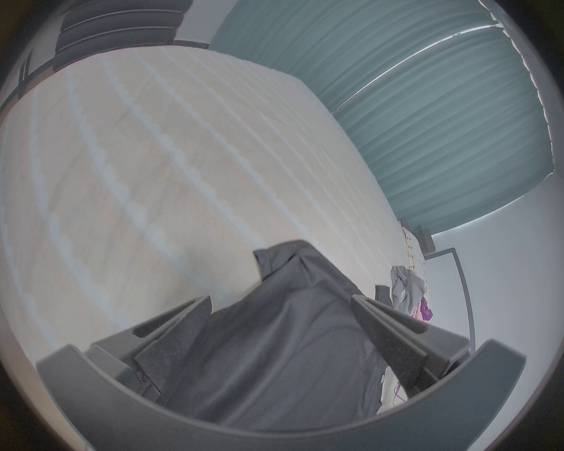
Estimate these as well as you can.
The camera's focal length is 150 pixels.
Depth to the point at (415, 172), please. I need it in cm. Roughly is fine. Leave out the unit.
Answer:
111
Could you estimate how far the point at (175, 255) is from the camera? I need it in cm. Roughly is fine. Leave out the unit.
Answer:
13
What's the range from the camera to the point at (379, 171)? I need it in cm. Roughly is fine. Leave out the unit.
Answer:
128
Please report the distance between the lens and the point at (250, 218). I need it in cm. Roughly is fine. Leave out the unit.
Answer:
20
Please report the distance between the lens and the point at (330, 107). I need it in cm. Roughly is fine. Leave out the unit.
Answer:
111
